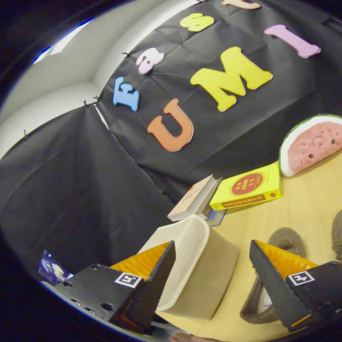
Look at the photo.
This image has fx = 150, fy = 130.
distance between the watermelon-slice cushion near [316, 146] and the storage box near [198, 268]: 47.4 centimeters.
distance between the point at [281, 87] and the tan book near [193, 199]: 73.4 centimeters.
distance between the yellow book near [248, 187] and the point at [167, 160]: 71.0 centimeters.
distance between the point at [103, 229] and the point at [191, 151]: 87.5 centimeters.
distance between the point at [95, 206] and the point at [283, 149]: 117.5 centimeters.
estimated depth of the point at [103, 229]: 93.9 centimeters.
